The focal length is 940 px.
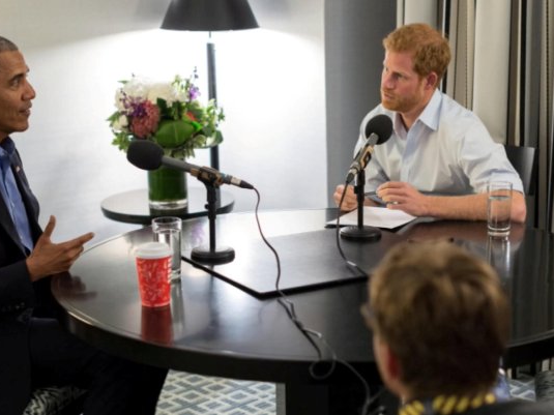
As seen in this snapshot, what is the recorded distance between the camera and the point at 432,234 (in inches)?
95.5

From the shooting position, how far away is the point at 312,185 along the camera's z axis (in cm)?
380

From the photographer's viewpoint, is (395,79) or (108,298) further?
(395,79)

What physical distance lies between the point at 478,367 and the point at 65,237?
9.00ft

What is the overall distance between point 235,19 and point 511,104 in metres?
1.04

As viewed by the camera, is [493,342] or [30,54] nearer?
[493,342]

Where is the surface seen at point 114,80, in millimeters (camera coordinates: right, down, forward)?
(-631, -494, 3653)

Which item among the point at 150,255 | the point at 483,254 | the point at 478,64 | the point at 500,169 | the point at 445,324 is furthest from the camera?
the point at 478,64

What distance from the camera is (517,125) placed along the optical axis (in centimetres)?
327

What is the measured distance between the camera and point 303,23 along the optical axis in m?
3.67

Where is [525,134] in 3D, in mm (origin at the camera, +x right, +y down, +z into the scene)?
(865, -256, 3263)

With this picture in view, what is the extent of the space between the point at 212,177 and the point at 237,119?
1.95 meters

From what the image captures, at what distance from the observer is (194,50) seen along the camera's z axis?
392 cm

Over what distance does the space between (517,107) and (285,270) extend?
1.51 meters

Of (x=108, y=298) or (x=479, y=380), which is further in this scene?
(x=108, y=298)

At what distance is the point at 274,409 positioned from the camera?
311cm

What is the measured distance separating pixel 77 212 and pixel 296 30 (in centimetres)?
111

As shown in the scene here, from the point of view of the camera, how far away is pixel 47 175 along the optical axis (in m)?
3.49

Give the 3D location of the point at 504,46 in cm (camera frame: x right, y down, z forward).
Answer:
(79, -56, 323)

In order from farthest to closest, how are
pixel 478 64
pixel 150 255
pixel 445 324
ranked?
pixel 478 64 → pixel 150 255 → pixel 445 324

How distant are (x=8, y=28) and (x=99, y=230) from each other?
0.86m

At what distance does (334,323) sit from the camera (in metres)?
1.78

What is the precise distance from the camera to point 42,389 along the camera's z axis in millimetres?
2170
